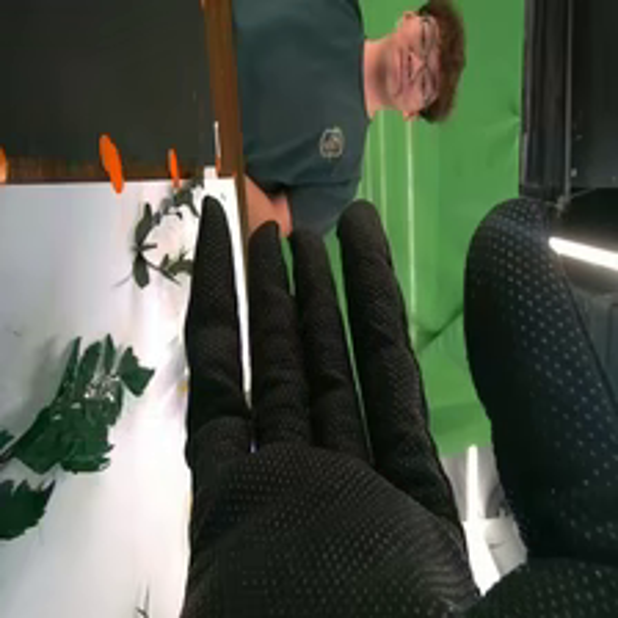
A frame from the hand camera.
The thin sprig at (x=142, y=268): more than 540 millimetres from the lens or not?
No.
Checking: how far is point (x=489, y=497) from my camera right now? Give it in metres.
That's 2.93 metres.
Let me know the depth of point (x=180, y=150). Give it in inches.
Depth: 12 inches.
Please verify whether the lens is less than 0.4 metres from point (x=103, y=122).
Yes.
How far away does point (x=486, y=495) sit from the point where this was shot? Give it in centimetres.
It's roughly 293 centimetres from the lens.
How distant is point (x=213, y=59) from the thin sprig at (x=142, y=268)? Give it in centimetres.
About 24 centimetres apart.
